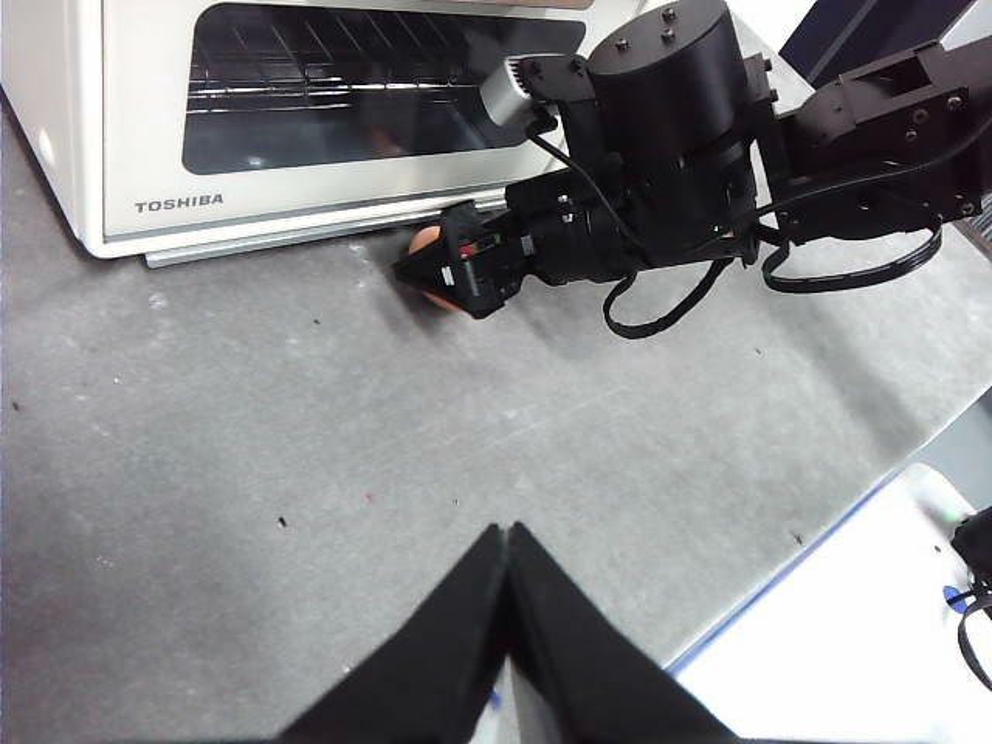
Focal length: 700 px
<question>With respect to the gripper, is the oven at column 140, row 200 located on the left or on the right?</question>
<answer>left</answer>
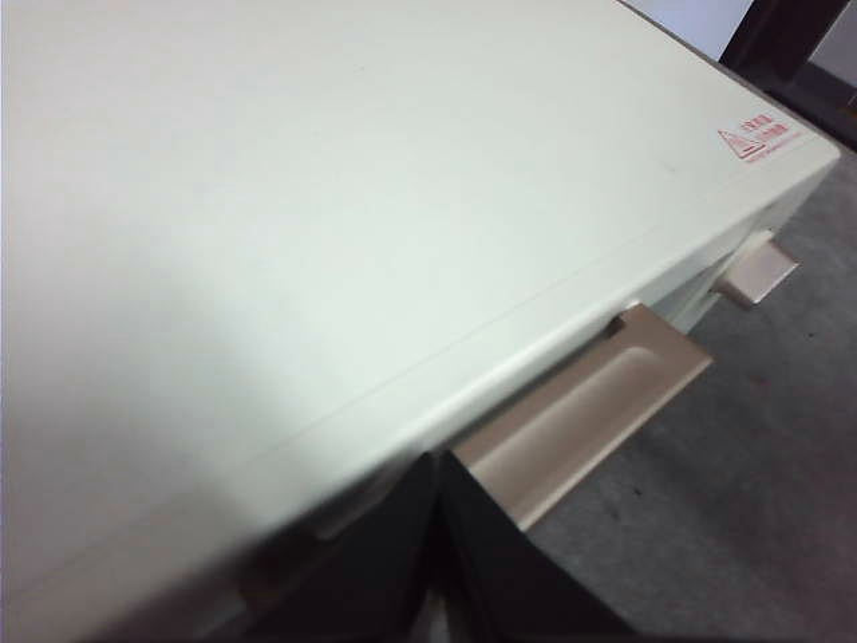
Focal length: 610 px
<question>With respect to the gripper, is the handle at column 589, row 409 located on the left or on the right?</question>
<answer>right</answer>
